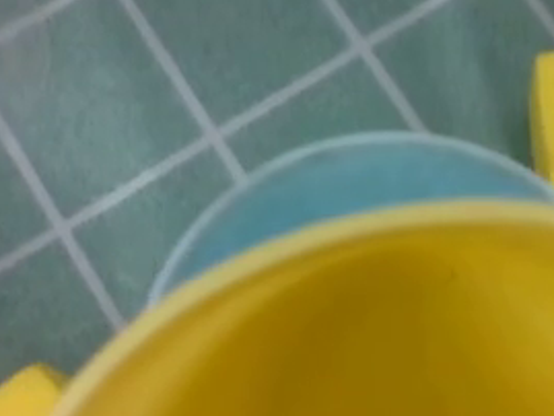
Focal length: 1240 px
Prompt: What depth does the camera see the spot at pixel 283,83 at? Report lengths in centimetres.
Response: 30.6 cm

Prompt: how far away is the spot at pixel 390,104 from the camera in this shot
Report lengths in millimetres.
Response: 303 mm

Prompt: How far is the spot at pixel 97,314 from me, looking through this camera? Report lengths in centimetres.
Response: 29.3 cm

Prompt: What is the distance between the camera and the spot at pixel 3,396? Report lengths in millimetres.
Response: 255 mm

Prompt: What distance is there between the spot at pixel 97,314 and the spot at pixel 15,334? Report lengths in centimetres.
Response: 1.9 cm

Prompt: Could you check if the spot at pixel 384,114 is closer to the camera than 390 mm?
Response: Yes

